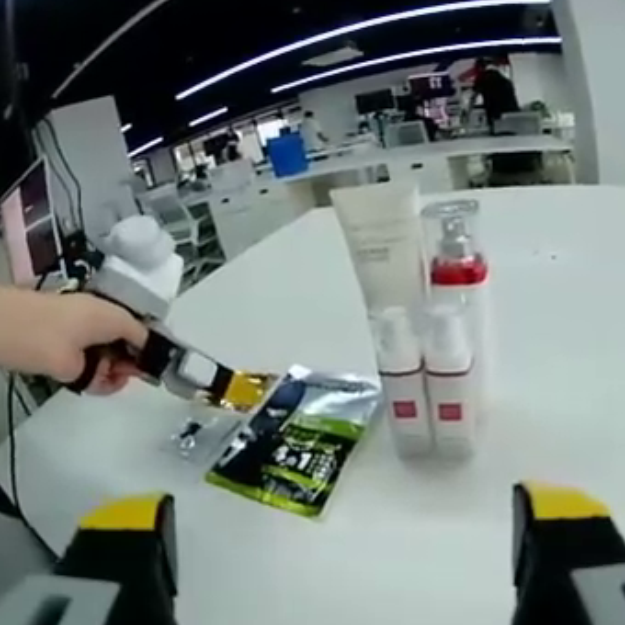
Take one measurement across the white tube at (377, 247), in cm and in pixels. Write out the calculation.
True span ≈ 4.9 cm
Edge pixels: (350, 250), (422, 244)
Span in the image = sqrt((422 - 350)^2 + (250 - 244)^2) = 72 px
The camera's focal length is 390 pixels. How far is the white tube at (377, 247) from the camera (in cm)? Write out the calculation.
Distance = focal length * true span / span in the image = 390 * 4.9 / 72 = 26.5 cm
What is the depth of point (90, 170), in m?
3.569
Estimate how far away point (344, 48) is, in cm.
444.6
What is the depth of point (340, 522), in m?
0.236
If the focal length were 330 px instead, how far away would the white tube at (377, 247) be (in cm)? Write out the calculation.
Distance = focal length * true span / span in the image = 330 * 4.9 / 72 = 22.5 cm
